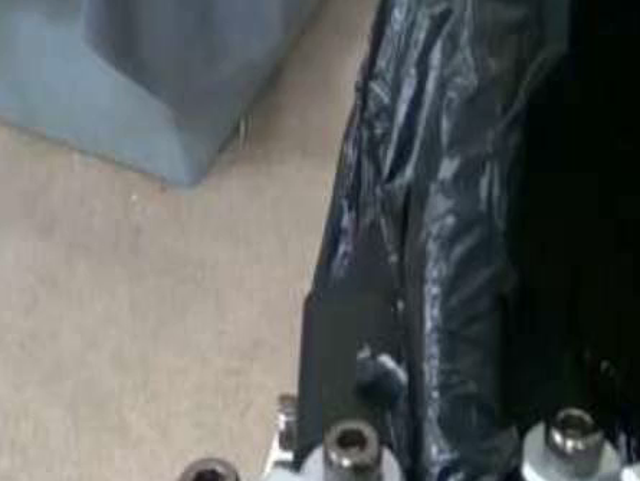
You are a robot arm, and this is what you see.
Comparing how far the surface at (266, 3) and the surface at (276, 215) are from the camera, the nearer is the surface at (266, 3).
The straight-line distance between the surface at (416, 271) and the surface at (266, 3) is 498 millimetres.
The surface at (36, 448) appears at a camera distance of 580 millimetres.
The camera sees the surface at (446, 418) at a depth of 103 millimetres.
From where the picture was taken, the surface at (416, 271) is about 115 millimetres away.
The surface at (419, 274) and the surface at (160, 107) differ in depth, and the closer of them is the surface at (419, 274).
